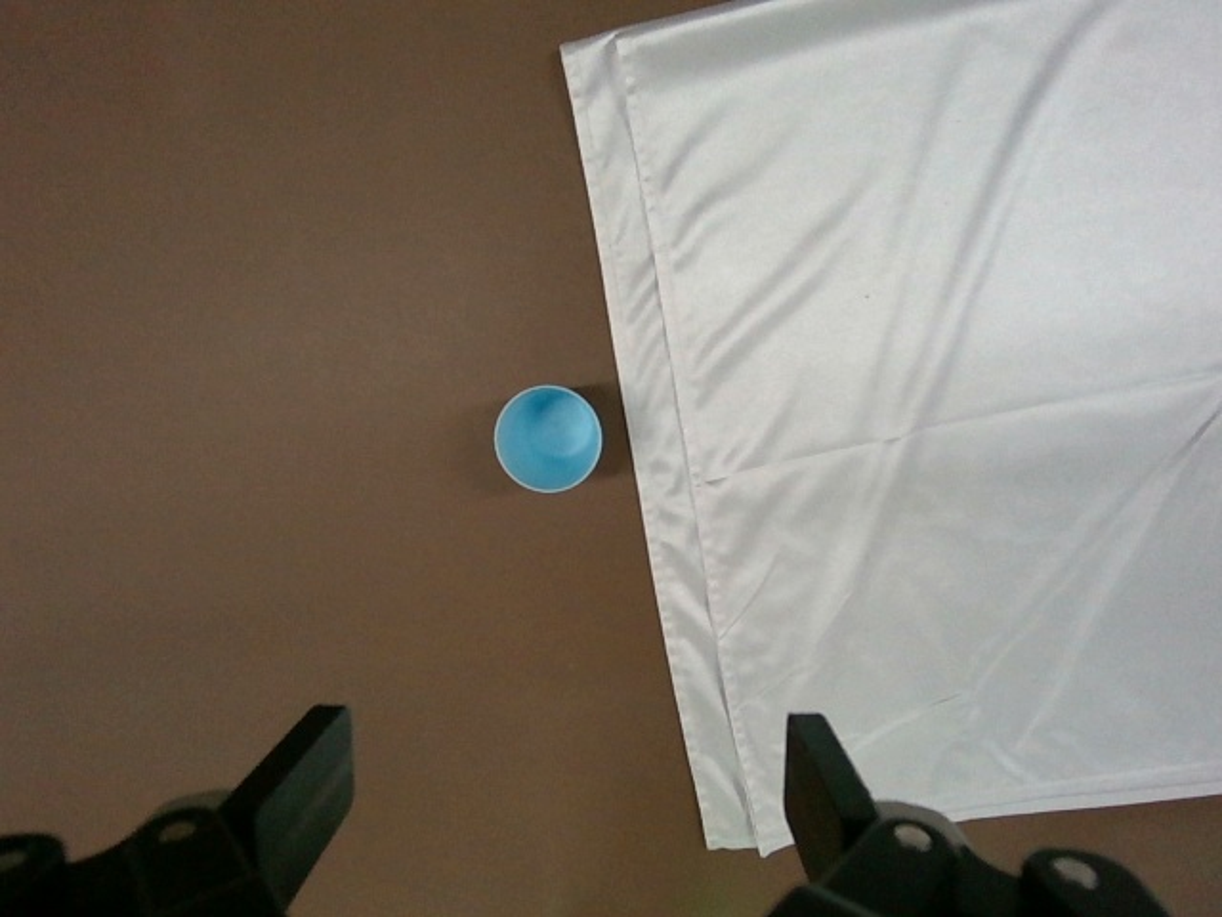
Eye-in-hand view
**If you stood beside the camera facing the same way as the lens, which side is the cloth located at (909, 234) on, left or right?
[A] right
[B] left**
A

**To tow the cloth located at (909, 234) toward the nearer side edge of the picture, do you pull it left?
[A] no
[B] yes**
A

